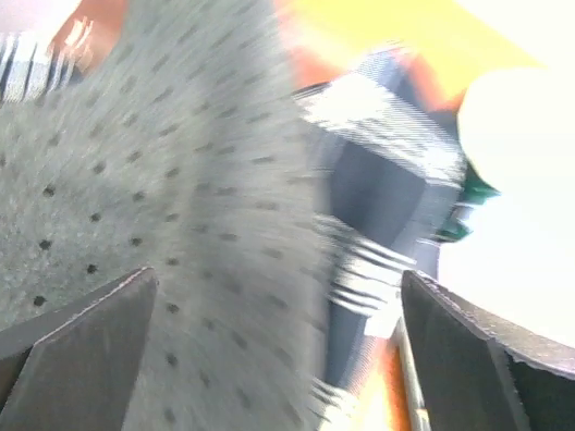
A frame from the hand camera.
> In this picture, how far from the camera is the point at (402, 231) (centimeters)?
about 22.4 cm
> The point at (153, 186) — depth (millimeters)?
about 192 mm
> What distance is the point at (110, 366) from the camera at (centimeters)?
about 11.3 cm
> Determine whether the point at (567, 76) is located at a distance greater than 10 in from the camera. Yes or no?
yes
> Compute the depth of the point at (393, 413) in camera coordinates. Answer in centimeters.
about 33.2 cm
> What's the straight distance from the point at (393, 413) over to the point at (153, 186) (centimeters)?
about 26.3 cm
